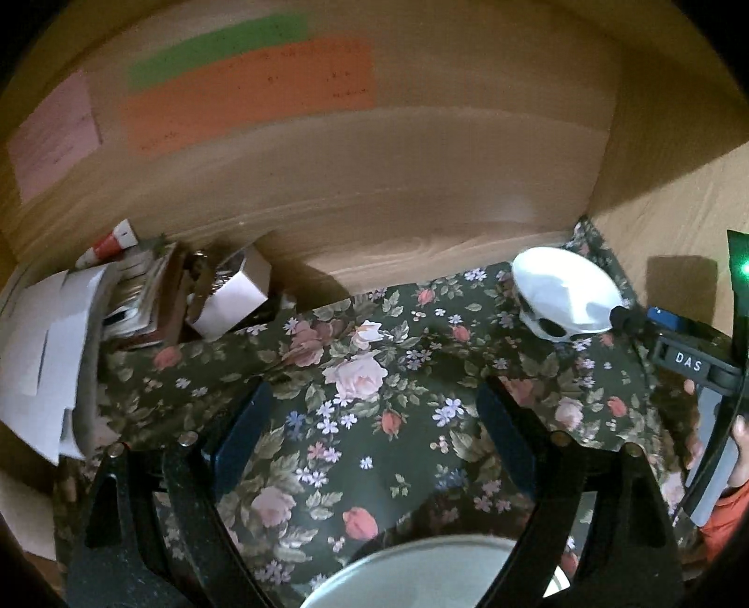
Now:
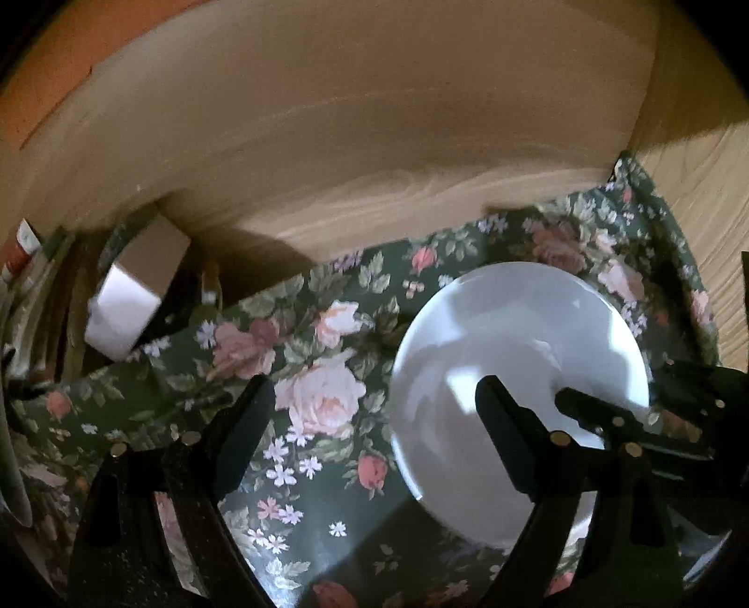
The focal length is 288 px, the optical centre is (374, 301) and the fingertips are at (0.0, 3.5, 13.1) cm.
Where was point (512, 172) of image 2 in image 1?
[491, 238]
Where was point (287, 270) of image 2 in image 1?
[333, 298]
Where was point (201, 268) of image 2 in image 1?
[281, 287]
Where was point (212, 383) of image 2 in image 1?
[282, 363]
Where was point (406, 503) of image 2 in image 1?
[414, 445]
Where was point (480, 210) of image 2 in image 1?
[467, 264]
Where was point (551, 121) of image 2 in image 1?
[521, 201]
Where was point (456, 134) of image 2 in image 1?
[453, 214]
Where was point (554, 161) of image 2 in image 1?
[524, 229]
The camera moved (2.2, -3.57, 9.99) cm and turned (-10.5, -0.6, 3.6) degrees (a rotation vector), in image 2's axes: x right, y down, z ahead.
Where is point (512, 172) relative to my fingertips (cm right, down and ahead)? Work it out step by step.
Match in image 1: (491, 238)
Lens distortion: too large to triangulate
Depth by eye ≈ 20.6 cm
Right of the camera ≈ 11.6 cm
Down from the camera ≈ -10.9 cm
Offset = (right, down, depth) - fingertips = (11.6, -10.9, 20.6) - (0.0, 3.5, 13.1) = (11.6, -14.4, 7.5) cm
Between the fingers? no
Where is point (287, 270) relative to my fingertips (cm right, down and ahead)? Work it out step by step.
Match in image 1: (333, 298)
Lens distortion: small
Without the rotation = (333, 298) rotated by (10.5, 0.6, -3.6) degrees = (334, 247)
Parallax in x = 334 - 287 = 47 px
Pixels from centre = 334 - 374 = -40 px
Depth = (focal length * move right - pixels from centre * move ahead) / parallax = (288 * 2.2 - (-40) * 9.99) / 47 = (633.6 - (-399.6)) / 47 = 1033.2 / 47 = 22.0 cm
Right of the camera ≈ -6.9 cm
Down from the camera ≈ -2.5 cm
Offset = (right, down, depth) - fingertips = (-6.9, -2.5, 22.0) - (0.0, 3.5, 13.1) = (-6.9, -6.0, 8.9) cm
Between the fingers? no
